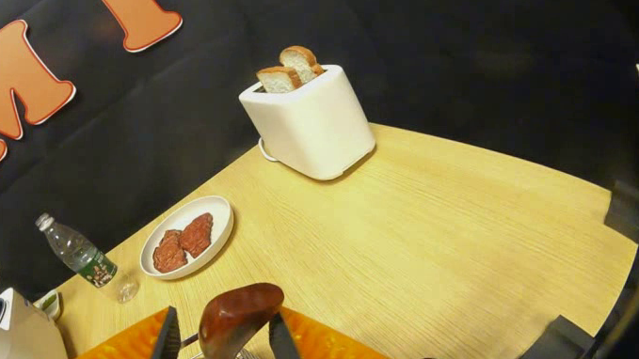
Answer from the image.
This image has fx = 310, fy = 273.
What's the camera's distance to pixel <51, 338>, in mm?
267
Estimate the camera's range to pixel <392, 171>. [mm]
414
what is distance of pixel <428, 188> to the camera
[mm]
355
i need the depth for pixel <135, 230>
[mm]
671
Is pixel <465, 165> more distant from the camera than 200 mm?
yes
